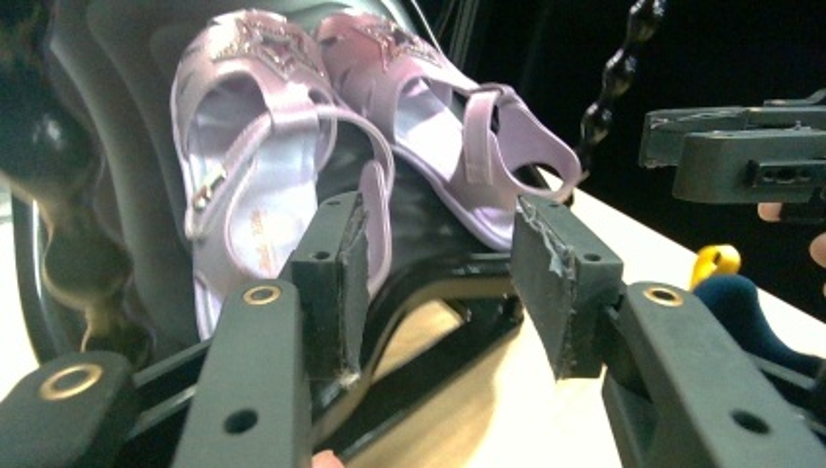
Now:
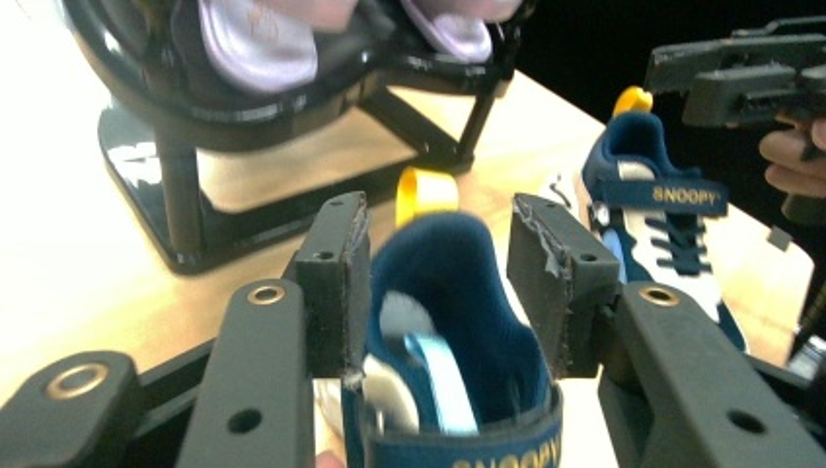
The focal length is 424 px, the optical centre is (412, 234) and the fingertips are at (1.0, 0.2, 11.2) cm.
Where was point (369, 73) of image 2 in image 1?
[412, 294]
